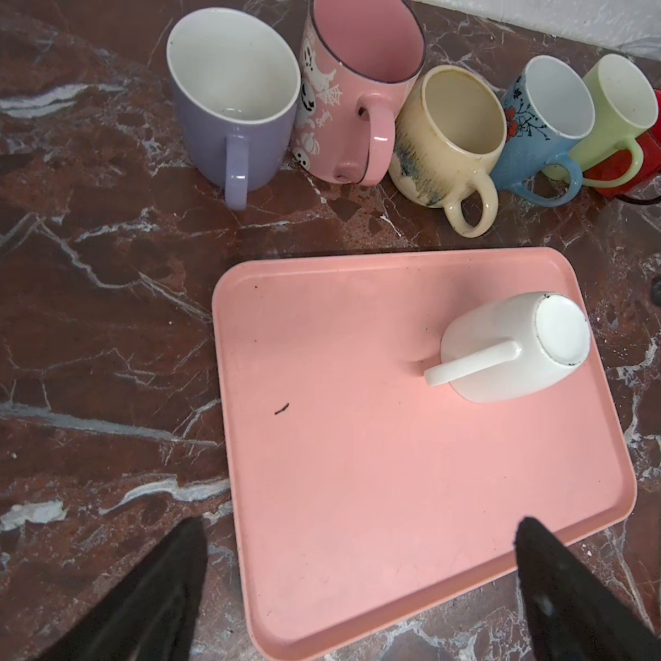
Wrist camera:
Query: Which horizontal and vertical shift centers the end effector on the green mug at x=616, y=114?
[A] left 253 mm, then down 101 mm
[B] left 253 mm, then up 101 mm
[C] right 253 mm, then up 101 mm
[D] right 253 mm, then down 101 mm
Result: C
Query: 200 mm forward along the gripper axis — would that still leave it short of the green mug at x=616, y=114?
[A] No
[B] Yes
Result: B
